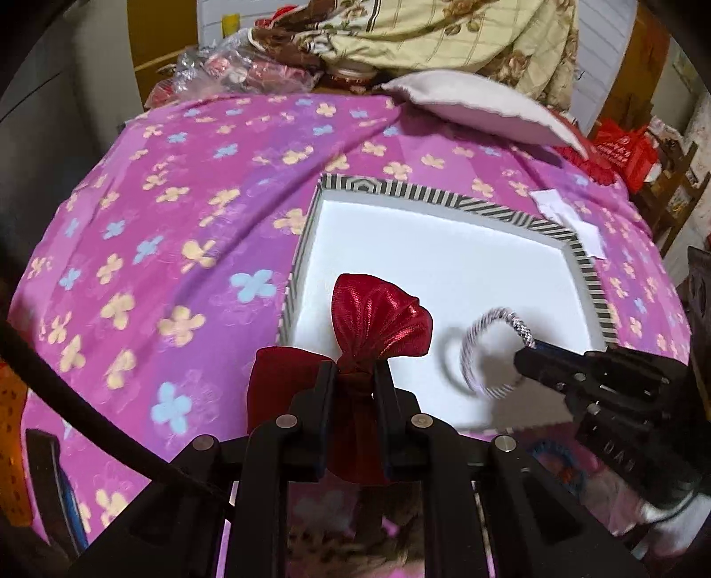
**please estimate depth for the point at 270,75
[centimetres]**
50.4 cm

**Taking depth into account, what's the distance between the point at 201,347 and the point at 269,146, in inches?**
11.8 in

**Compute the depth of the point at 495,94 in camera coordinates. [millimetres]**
341 mm

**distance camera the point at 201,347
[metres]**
0.189 m

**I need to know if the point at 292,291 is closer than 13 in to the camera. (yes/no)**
Yes

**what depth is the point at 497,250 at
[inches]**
10.7 in

